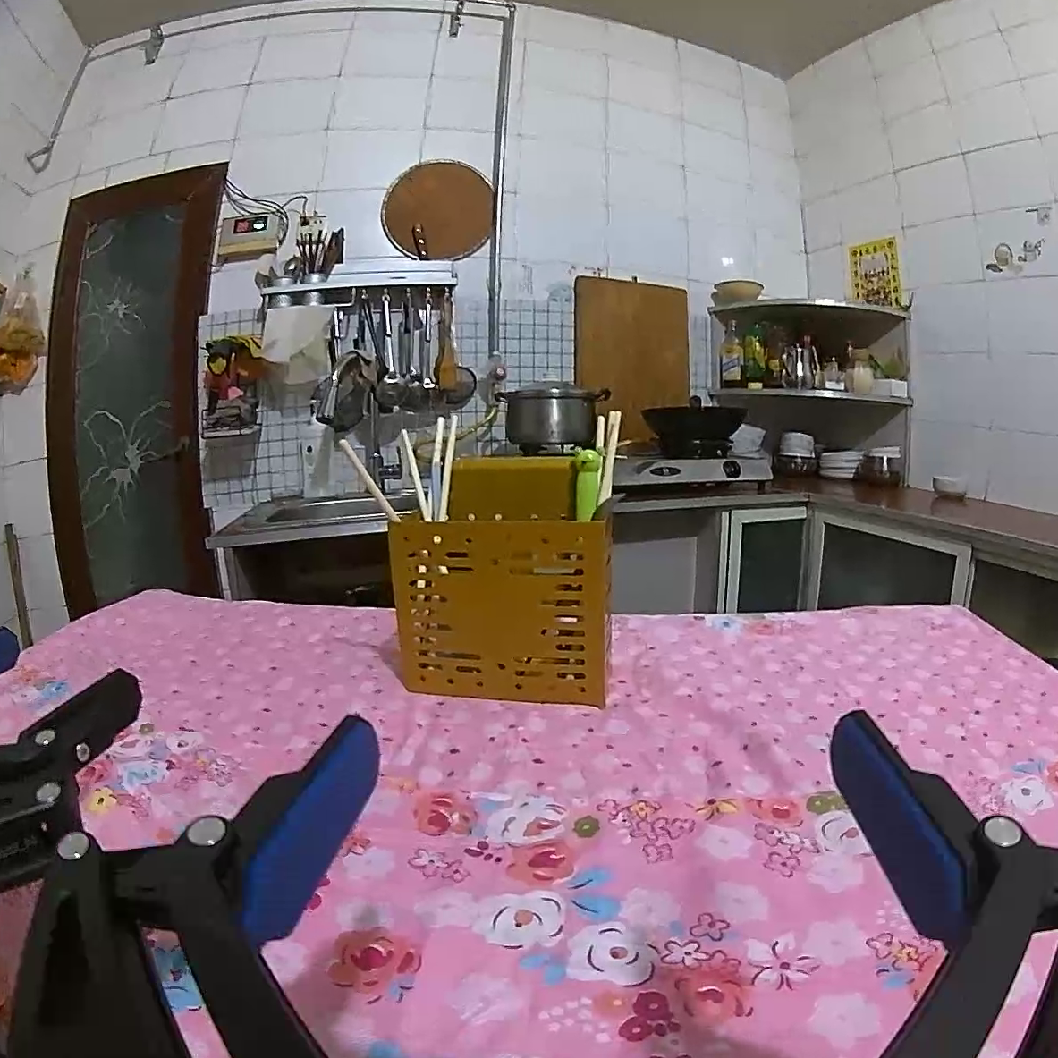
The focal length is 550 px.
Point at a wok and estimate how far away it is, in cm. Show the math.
Pixel: (695, 424)
Endpoints: (649, 425), (746, 415)
Apparent size = √((746 − 649)² + (425 − 415)²) = 98 px
True size ≈ 28.4 cm
Distance = focal length × true size ÷ apparent size = 550 × 28.4 ÷ 98 = 159.4 cm
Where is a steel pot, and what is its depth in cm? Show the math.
Pixel: (552, 415)
Endpoints: (505, 421), (595, 411)
Apparent size = √((595 − 505)² + (421 − 411)²) = 91 px
True size ≈ 23.6 cm
Distance = focal length × true size ÷ apparent size = 550 × 23.6 ÷ 91 = 142.6 cm
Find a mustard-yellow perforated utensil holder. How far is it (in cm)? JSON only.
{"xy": [500, 607], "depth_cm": 36.7}
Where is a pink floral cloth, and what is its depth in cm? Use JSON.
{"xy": [690, 817], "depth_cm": 25.3}
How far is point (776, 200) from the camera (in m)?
1.91
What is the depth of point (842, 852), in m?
0.21
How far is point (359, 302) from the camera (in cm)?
135.6
